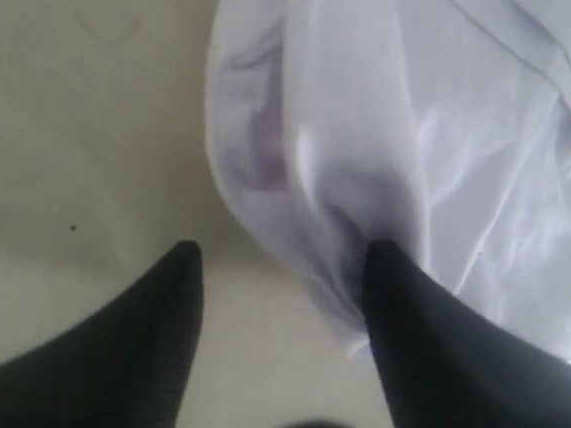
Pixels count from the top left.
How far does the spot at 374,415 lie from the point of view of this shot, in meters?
0.195 m or so.
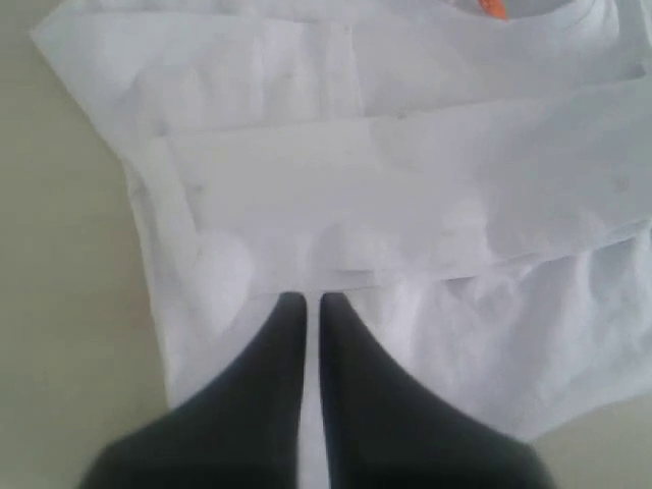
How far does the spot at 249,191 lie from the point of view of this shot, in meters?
0.252 m or so.
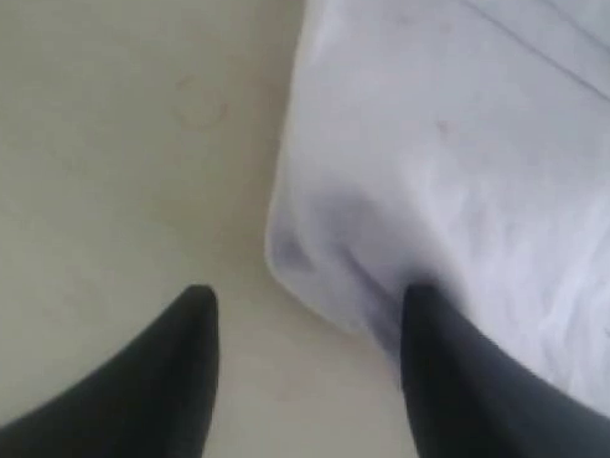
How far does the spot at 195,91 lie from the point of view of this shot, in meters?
0.136 m or so.
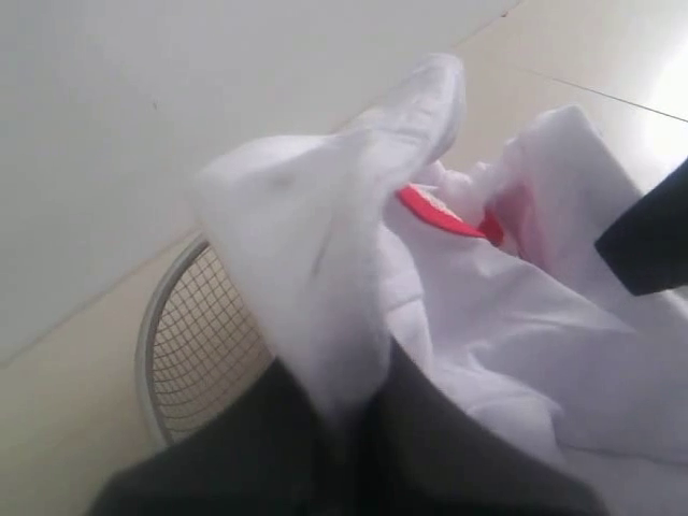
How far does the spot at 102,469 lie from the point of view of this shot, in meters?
0.247 m or so.
